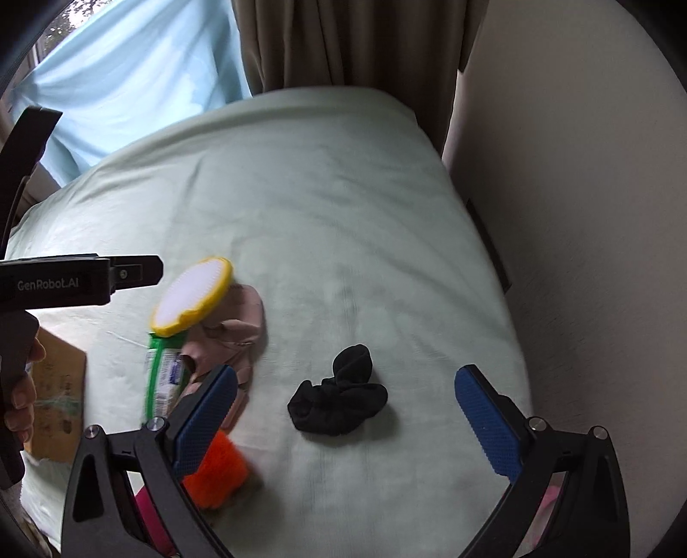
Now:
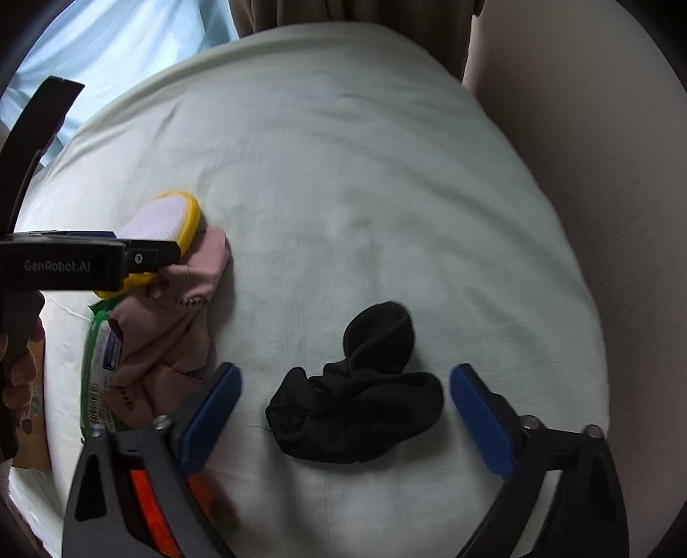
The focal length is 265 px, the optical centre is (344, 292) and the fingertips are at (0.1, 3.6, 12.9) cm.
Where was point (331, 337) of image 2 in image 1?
[327, 363]
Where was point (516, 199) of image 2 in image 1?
[460, 268]
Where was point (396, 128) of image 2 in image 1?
[376, 212]
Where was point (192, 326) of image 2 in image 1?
[240, 357]
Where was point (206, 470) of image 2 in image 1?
[243, 448]
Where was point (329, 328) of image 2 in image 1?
[326, 358]
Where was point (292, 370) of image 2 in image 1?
[303, 382]
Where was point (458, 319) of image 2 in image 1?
[404, 354]
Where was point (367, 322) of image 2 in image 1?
[346, 355]
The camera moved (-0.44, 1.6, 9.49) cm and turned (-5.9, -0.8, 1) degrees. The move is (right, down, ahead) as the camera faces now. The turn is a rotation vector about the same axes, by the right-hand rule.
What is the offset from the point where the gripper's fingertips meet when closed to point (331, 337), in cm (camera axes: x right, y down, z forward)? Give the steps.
In image 1: (327, 363)
Lens distortion: small
With the camera's turn undone = (327, 363) rotated by (5.9, 0.8, -1) degrees = (332, 335)
Disparity in y = 335 - 337 = -2 px, too small to triangulate
Depth by eye ≈ 13.5 cm
Right of the camera = (x - centre x) * depth / focal length = (331 - 344) * 13.5 / 265 = -0.7 cm
Down from the camera = (y - centre y) * depth / focal length = (337 - 292) * 13.5 / 265 = 2.3 cm
Offset = (right, down, depth) - fingertips = (-0.7, 2.3, 13.5) - (0.1, 3.6, 12.9) = (-0.8, -1.3, 0.6) cm
Between the fingers? maybe
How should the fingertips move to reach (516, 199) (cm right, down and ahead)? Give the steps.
In image 1: (460, 268)
Lens distortion: too large to triangulate
Depth by eye ≈ 16.0 cm
Right of the camera ≈ 13.0 cm
Down from the camera ≈ -7.1 cm
Offset = (right, down, depth) - fingertips = (13.0, -7.1, 16.0) - (0.1, 3.6, 12.9) = (12.9, -10.7, 3.1) cm
Between the fingers? no
